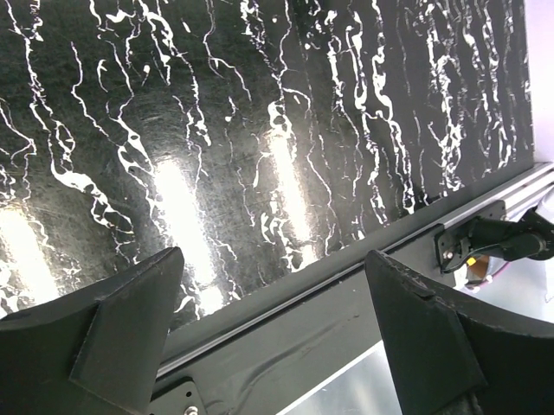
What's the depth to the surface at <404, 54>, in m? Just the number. 0.48
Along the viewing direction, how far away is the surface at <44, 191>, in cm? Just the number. 28
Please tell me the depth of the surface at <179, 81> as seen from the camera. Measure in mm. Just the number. 331
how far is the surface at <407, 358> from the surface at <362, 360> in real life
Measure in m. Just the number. 0.43
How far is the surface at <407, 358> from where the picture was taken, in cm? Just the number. 10
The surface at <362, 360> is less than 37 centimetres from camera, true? No
